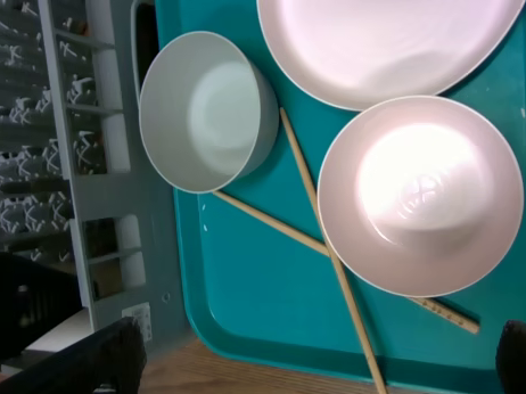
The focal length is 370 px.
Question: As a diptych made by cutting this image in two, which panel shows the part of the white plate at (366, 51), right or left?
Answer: right

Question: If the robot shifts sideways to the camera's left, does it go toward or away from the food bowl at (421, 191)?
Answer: away from

